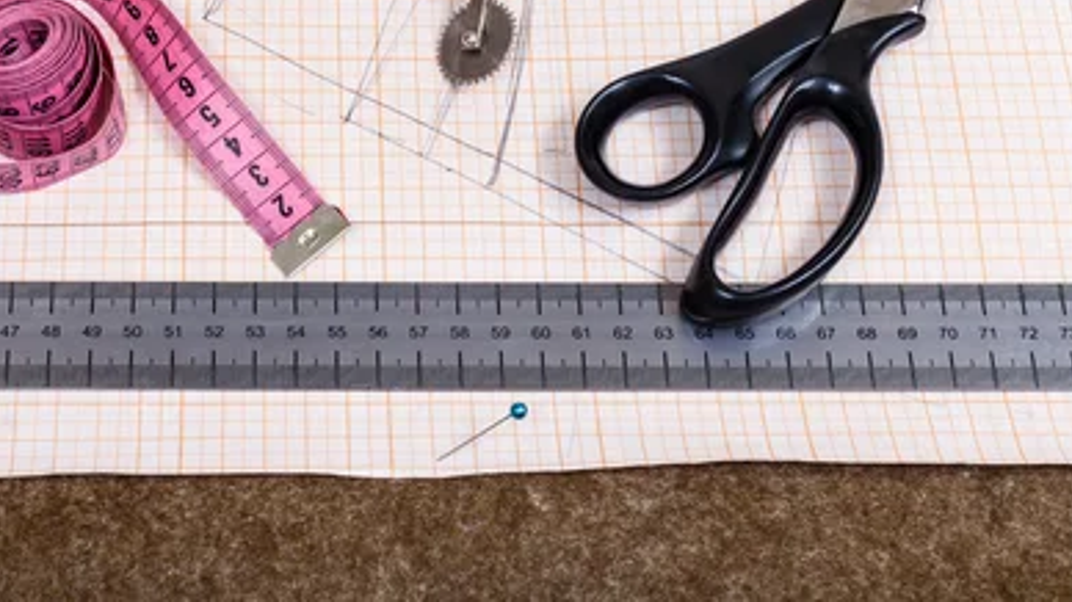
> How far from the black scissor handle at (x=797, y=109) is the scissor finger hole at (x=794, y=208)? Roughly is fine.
3 cm
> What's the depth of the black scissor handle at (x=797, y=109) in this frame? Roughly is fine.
51 cm
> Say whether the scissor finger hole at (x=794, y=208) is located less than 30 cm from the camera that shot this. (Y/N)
N
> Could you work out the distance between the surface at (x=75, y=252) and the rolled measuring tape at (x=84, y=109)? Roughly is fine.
4 cm
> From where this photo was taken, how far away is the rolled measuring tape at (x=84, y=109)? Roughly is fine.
51 cm
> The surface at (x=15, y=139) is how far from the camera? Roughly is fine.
52 cm
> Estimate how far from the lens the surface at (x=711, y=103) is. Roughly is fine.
51 cm
